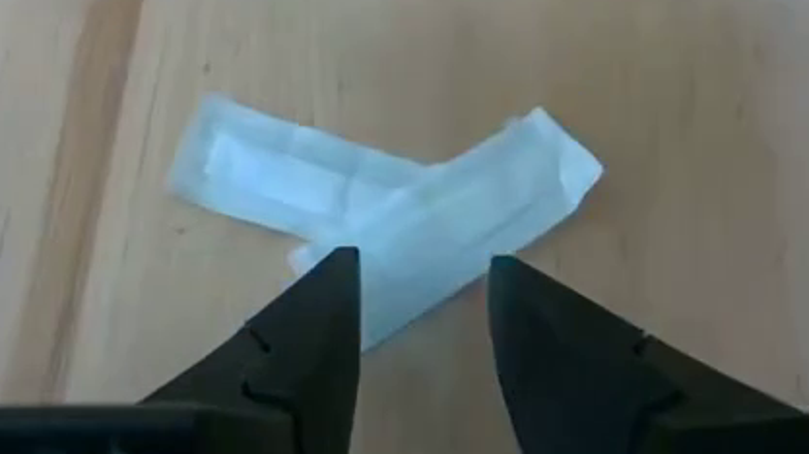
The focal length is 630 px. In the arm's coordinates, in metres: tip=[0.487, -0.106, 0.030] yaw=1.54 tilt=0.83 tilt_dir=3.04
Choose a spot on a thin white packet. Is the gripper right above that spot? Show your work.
Thin white packet: at (480, 206)
Going straight down, the gripper lands at: (418, 292)
Offset right in the picture ≈ 0.013 m
Offset up in the picture ≈ 0.016 m
Picture right, in the arm's axes = (cos(yaw), sin(yaw)) = (cos(1.54), sin(1.54)) = (0.031, 1.000)
Picture up, in the arm's axes = (-sin(yaw), cos(yaw)) = (-1.000, 0.031)
Move = offset right × picture right + offset up × picture up = 0.013 × (0.031, 1.000) + 0.016 × (-1.000, 0.031) = (-0.016, 0.013) m
New position = tip + move = (0.487, -0.106) + (-0.016, 0.013) = (0.471, -0.093) m
Length of the move = √((-0.016)² + 0.013²) = 0.021 m
Lined up (within 0.02 m)? 0.021 ≥ 0.02, so no
